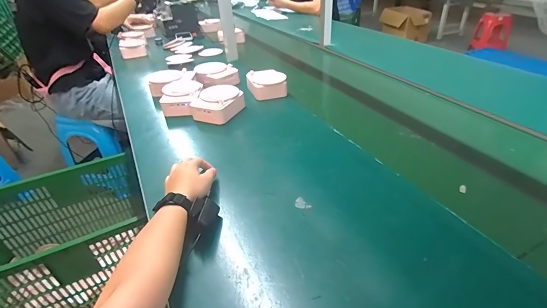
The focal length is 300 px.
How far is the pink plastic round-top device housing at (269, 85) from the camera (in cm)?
91.5
